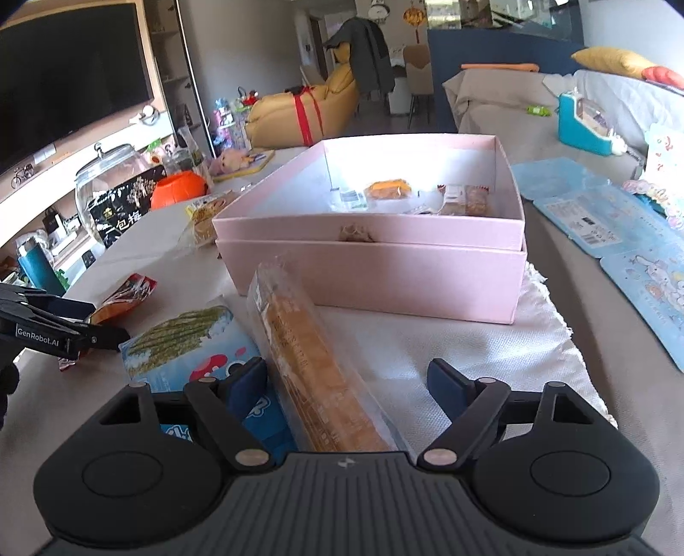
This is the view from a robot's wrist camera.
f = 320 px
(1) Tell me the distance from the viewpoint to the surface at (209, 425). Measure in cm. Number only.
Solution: 6.5
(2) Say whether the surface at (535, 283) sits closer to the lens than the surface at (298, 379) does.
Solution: no
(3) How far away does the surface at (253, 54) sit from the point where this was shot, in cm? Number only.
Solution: 308.9
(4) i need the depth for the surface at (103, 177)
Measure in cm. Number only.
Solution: 66.7
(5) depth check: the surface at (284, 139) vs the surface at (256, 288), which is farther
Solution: surface at (284, 139)
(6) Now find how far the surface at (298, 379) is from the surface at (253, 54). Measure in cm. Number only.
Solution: 435.1
